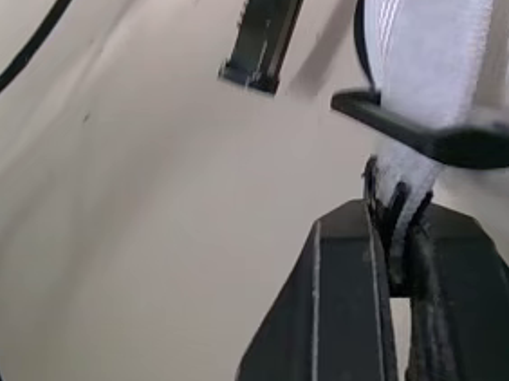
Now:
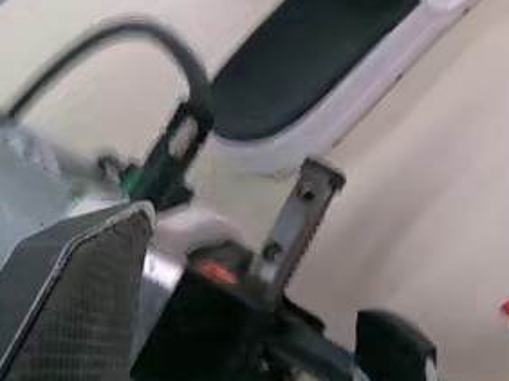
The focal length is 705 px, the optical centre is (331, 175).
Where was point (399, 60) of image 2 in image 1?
out of view
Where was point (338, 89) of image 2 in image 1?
out of view
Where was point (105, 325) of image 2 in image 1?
on the gripper
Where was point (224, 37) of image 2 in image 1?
out of view
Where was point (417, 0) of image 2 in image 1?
out of view
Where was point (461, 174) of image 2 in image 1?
out of view
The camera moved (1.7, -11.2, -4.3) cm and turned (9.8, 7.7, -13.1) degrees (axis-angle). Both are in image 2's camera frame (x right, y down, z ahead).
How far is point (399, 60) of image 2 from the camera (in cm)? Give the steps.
Match in image 1: out of view, so can't triangulate
Depth: about 32.6 cm
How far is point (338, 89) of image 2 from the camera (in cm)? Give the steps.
Match in image 1: out of view, so can't triangulate
Depth: about 31.7 cm
